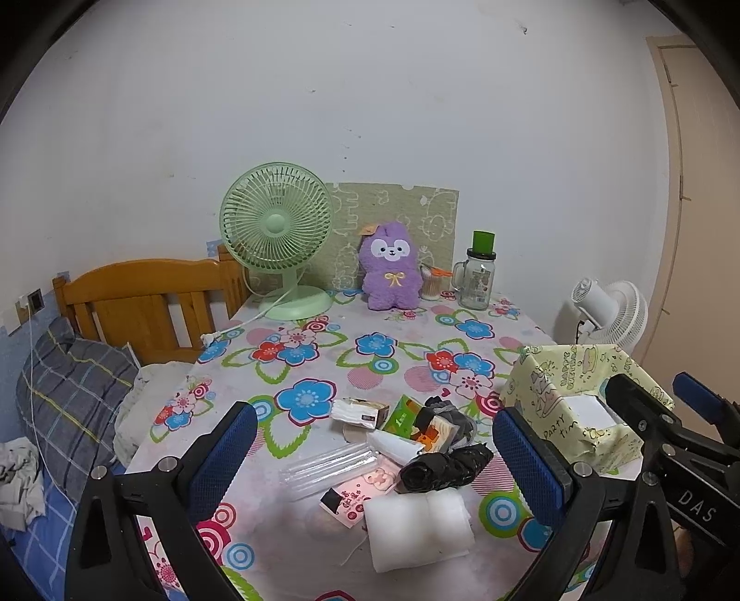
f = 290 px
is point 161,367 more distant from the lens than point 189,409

Yes.

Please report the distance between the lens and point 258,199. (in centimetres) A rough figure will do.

44

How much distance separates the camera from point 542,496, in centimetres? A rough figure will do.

6

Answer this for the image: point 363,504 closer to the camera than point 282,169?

Yes.

